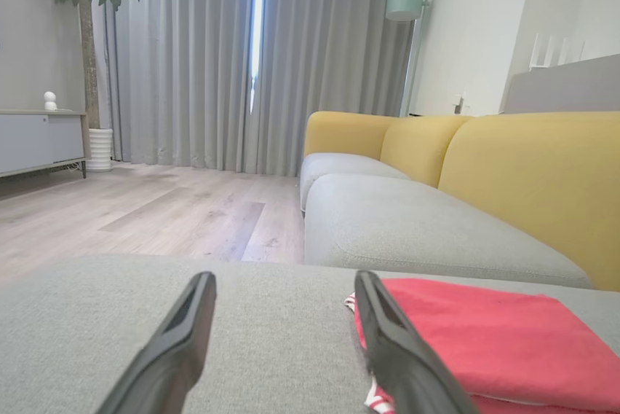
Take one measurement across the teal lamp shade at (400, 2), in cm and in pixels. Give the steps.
Actual span ≈ 28.9 cm
Endpoints: (387, 2), (423, 2)
Apparent span = 423 - 387 = 36 px
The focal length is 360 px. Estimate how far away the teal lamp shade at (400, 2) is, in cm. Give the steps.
Depth = focal length · actual span / apparent span = 360 · 28.9 / 36 = 289.0 cm
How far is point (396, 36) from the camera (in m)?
3.324
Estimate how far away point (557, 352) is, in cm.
27.3
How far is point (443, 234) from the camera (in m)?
0.774
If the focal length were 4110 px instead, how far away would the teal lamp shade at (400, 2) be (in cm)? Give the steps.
Depth = focal length · actual span / apparent span = 4110 · 28.9 / 36 = 3299.4 cm
